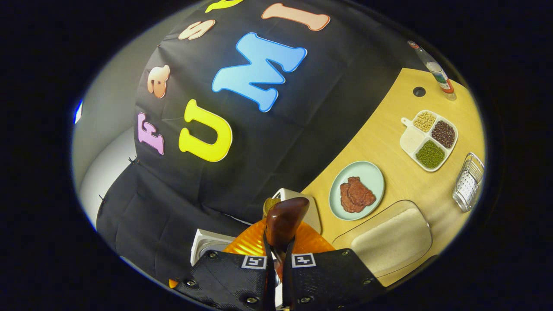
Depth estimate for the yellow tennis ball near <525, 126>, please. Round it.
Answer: no yellow tennis ball in view
